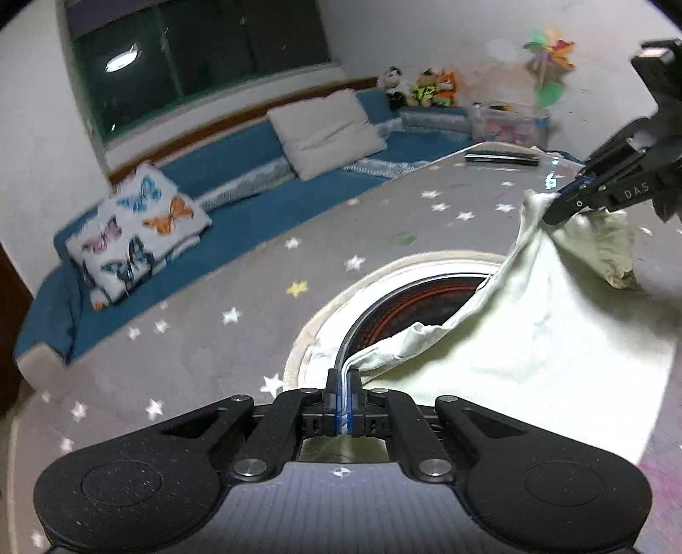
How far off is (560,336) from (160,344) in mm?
400

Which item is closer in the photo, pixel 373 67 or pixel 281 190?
pixel 281 190

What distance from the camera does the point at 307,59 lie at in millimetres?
2208

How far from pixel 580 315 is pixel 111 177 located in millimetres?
2165

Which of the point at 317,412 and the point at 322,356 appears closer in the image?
the point at 317,412

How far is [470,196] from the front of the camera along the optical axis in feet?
1.47

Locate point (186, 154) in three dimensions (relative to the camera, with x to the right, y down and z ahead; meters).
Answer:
(-0.825, -0.766, 1.397)

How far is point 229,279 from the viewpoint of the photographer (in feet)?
1.32

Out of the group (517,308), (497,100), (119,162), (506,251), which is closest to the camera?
(517,308)

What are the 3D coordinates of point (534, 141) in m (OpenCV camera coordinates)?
(0.981, -0.812, 1.262)

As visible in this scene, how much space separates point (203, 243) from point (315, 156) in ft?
2.57

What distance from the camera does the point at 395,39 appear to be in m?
1.69

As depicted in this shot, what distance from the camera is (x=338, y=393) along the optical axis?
0.12 m

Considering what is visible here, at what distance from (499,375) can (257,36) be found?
2.90 meters

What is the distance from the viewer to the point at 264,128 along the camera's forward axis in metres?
1.56

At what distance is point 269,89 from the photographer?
6.722 ft

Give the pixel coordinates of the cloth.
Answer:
(533, 354)

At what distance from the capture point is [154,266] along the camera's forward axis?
3.862ft
